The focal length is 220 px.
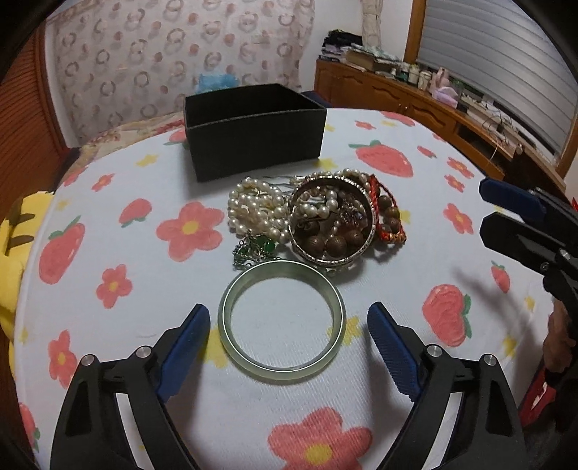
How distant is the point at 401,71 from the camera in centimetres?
118.7

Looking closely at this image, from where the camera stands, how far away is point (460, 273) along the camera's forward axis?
14.6cm

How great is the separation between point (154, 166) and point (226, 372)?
0.745 feet

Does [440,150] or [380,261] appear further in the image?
[440,150]

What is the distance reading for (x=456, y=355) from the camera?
106mm

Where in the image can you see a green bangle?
(282, 319)

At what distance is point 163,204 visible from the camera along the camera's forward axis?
173mm

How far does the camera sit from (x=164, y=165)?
8.25 inches

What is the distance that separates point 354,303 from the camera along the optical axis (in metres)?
0.129

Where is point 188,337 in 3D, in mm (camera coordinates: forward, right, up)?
(86, -45, -41)

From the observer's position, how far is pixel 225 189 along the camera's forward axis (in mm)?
186

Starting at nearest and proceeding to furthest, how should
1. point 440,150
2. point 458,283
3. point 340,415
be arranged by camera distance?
point 340,415
point 458,283
point 440,150

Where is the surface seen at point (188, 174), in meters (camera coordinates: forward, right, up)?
(0.200, -0.101, 0.072)

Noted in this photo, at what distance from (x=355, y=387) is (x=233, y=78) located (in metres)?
2.140

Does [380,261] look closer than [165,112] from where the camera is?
Yes

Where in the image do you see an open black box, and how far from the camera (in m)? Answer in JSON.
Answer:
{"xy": [252, 130], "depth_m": 0.169}

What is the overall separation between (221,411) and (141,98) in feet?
7.107

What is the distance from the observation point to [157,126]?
92.3 centimetres

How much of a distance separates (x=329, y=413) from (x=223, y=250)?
0.121m
